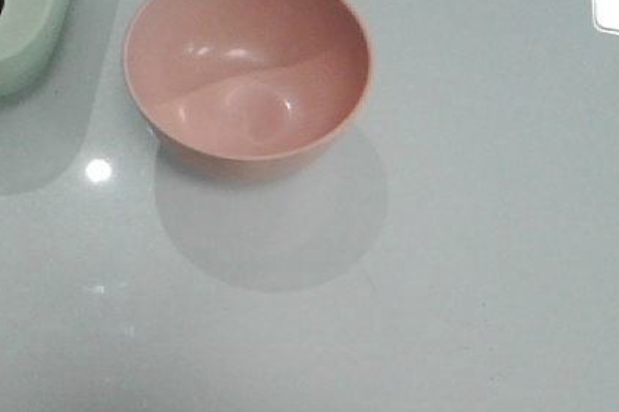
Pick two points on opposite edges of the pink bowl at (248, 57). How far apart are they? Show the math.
Physical size: about 12.8 cm
Edges: (154, 125), (347, 3)
Size in pixels = sqrt((347 - 154)^2 + (125 - 3)^2) = 228 px
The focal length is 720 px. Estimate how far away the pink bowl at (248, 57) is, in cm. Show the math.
Depth = focal length * physical size / size in pixels = 720 * 12.8 / 228 = 40.4 cm
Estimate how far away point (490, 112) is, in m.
0.45
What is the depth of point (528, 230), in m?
0.42
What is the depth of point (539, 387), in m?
0.38
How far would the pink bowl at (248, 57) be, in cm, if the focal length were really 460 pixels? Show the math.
Depth = focal length * physical size / size in pixels = 460 * 12.8 / 228 = 25.8 cm
